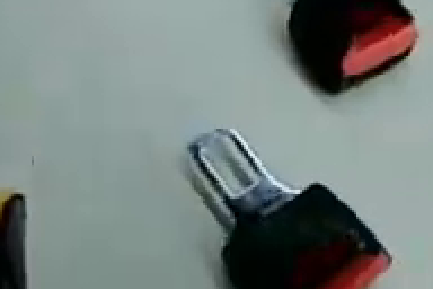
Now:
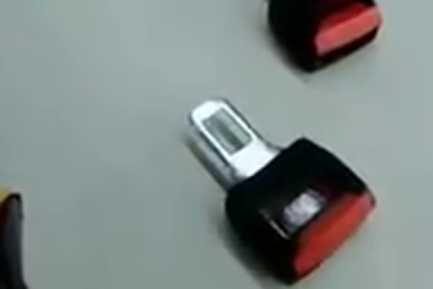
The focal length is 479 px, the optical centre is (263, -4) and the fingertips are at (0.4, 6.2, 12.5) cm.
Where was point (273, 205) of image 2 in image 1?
[278, 256]
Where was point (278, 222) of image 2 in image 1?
[283, 275]
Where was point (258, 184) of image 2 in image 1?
[263, 231]
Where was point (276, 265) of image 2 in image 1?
out of view
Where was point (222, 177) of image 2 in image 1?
[225, 219]
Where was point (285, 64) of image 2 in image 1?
[305, 81]
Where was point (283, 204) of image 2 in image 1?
[289, 255]
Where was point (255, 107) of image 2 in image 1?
[266, 138]
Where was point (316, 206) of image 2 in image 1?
[326, 261]
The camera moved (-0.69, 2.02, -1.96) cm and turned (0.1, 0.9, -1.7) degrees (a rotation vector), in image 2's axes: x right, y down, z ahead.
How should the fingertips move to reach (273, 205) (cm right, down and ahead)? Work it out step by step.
Same point in image 1: (278, 256)
Lens distortion: too large to triangulate
Depth by eye ≈ 17.3 cm
Right of the camera ≈ 0.4 cm
Down from the camera ≈ 8.1 cm
From the fingertips = (right, down, depth) - fingertips = (0.4, 8.1, 17.3) - (0.4, 6.2, 12.5) = (0.0, 1.9, 4.8) cm
Would the fingertips close on that exact spot? no
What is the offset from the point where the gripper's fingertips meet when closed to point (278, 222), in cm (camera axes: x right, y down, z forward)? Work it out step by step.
Same point in image 1: (283, 275)
Lens distortion: too large to triangulate
Depth by eye ≈ 16.8 cm
Right of the camera ≈ 0.6 cm
Down from the camera ≈ 8.6 cm
From the fingertips = (right, down, depth) - fingertips = (0.6, 8.6, 16.8) - (0.4, 6.2, 12.5) = (0.2, 2.4, 4.3) cm
Would the fingertips close on that exact spot? no
